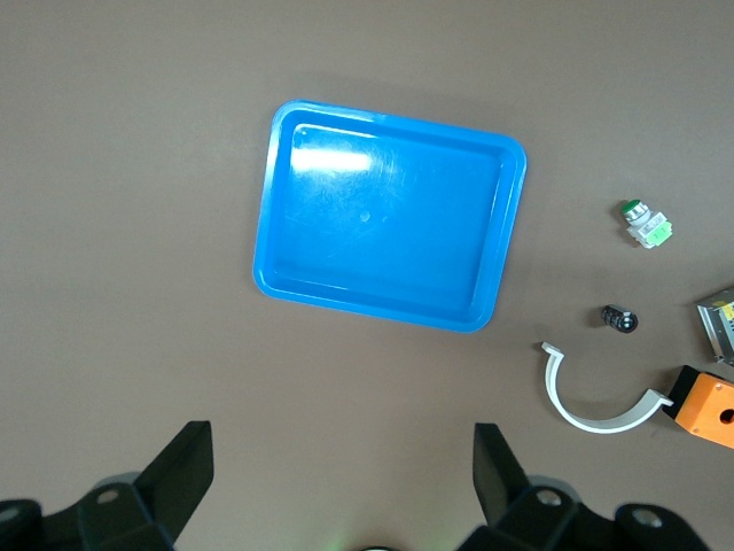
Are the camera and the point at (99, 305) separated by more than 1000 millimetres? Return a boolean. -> False
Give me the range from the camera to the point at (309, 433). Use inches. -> 26.8 inches.
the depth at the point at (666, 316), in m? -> 0.622 metres.
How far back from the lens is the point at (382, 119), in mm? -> 566 millimetres.
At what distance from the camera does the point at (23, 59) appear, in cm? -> 60.0 centimetres.
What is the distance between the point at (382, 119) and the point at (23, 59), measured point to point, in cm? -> 49.6 centimetres.
